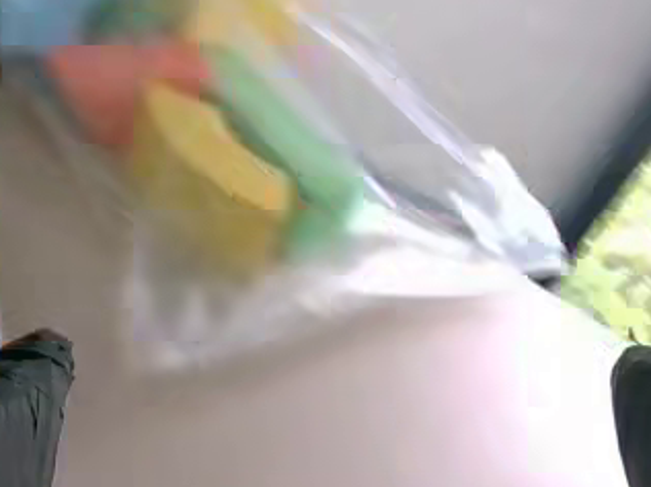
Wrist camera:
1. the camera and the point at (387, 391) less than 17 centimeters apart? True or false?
false
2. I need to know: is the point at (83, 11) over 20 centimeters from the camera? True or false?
true
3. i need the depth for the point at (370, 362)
~38.2 centimeters
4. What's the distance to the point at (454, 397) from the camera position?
~39.2 centimeters
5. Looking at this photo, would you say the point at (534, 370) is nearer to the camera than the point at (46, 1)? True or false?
false
